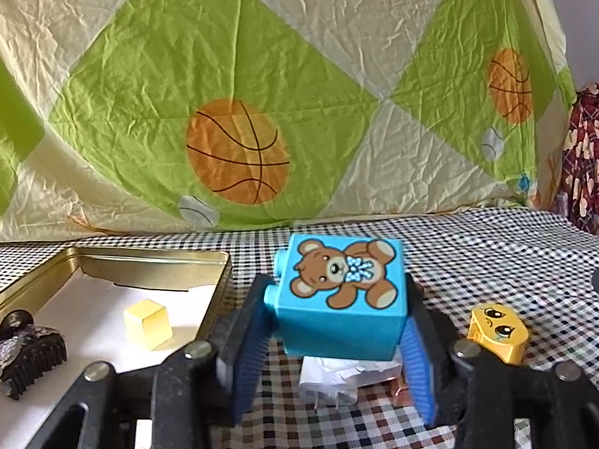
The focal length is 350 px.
Query: How far should the jaws open to grab the blue teddy-bear block?
A: 6.5 centimetres
B: 4.3 centimetres
C: 1.8 centimetres
D: 2.8 centimetres
Result: B
Query: What's the camera's distance to the blue teddy-bear block?
A: 9.7 centimetres
B: 4.8 centimetres
C: 1.2 centimetres
D: 2.4 centimetres
Result: A
